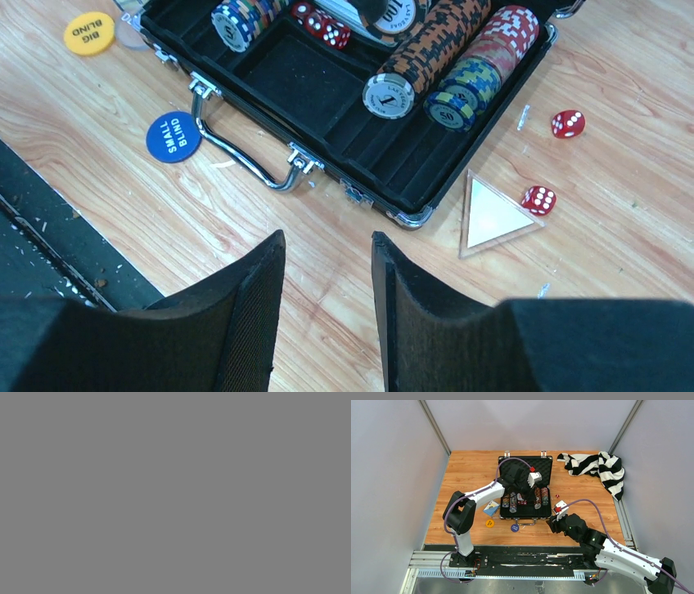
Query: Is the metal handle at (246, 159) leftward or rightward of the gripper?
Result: Left
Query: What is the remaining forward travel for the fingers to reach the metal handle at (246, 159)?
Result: Roughly 12.2 centimeters
